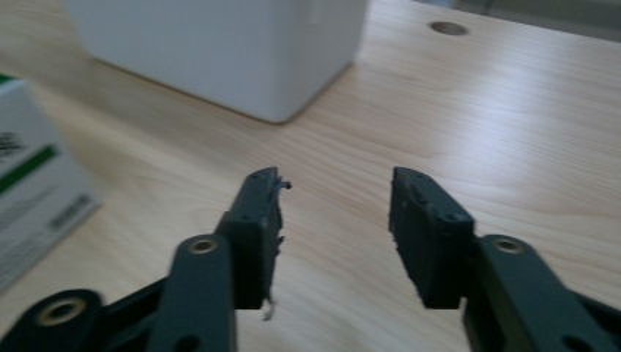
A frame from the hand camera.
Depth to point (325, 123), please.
I'd estimate 23.7cm.
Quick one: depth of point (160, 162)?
That's 19.9cm.
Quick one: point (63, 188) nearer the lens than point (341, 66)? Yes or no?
Yes
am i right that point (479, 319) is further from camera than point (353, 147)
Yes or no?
No
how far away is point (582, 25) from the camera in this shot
Somewhere near 121.5cm.
